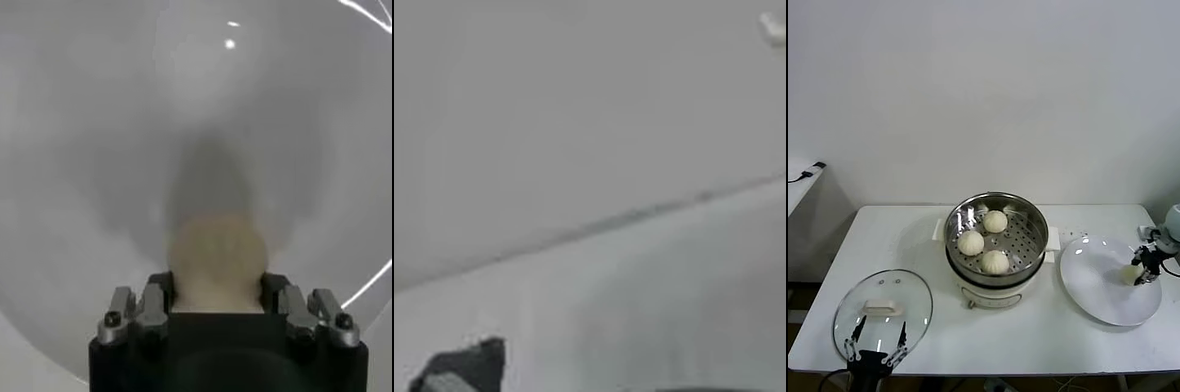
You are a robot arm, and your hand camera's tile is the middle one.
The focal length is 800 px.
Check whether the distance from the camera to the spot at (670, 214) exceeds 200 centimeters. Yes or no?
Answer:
no
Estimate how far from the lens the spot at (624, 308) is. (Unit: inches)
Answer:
24 inches
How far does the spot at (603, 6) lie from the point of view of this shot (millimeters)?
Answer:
710 millimeters
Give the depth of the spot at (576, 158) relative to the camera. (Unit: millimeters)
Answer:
755 millimeters
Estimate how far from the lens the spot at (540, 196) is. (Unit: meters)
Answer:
0.77 meters
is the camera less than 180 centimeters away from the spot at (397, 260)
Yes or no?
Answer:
yes
